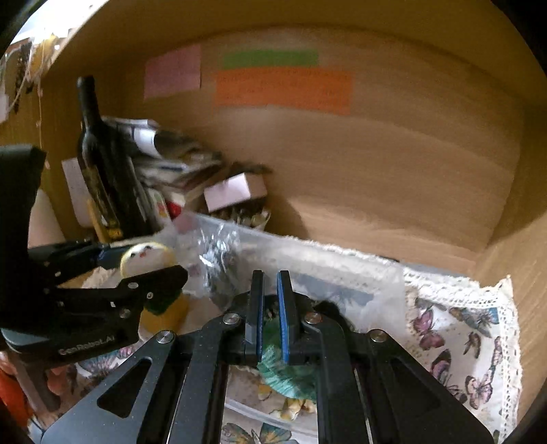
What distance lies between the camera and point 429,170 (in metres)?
0.232

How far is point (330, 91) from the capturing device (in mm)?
232

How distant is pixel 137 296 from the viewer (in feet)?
0.338

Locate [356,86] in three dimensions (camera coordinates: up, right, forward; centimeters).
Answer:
(18.5, 11.6, 21.5)

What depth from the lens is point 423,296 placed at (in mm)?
215

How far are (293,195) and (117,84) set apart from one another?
0.464 meters

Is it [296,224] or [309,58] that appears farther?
[296,224]

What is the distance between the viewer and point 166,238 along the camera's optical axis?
221 millimetres

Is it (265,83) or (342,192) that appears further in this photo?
(342,192)

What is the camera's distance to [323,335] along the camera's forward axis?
67 millimetres

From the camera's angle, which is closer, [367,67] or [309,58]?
[367,67]

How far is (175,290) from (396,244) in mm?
334

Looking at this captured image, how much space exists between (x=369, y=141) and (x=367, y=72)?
9.9 centimetres

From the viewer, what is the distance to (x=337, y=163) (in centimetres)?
28.4

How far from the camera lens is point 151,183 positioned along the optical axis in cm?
26.3

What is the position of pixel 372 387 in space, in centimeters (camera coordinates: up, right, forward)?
(-5.1, 3.3, 4.6)

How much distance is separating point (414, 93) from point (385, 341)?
292 millimetres

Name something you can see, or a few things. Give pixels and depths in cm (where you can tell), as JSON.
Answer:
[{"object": "dark wine bottle", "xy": [99, 164], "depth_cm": 20.2}, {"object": "butterfly-print lace cloth", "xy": [462, 342]}]
